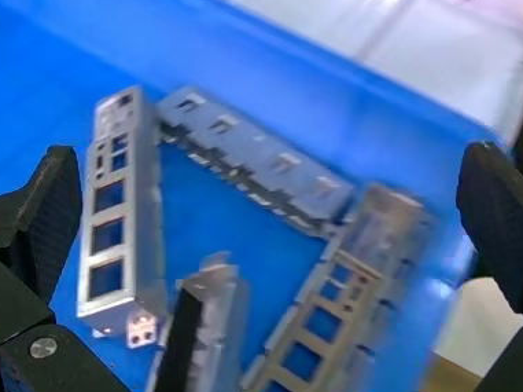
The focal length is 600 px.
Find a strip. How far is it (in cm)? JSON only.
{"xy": [196, 347], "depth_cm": 22.9}
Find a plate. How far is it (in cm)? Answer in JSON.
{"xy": [256, 158], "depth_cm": 31.0}
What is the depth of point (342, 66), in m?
0.287
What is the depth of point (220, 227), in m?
0.295
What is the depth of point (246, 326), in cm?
26.0
